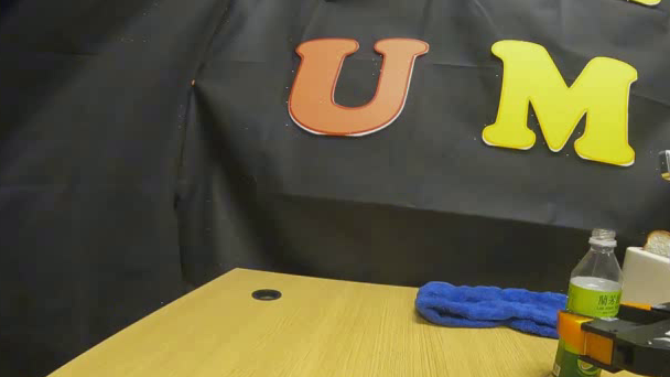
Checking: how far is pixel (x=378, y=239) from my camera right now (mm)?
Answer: about 683 millimetres
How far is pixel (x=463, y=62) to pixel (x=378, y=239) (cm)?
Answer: about 47.0 centimetres
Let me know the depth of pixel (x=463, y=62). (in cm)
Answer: about 69.5 centimetres
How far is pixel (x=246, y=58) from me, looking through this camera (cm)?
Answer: about 83.9 centimetres
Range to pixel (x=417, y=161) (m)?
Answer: about 0.682 metres
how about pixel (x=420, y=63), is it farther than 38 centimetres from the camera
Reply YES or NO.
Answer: YES
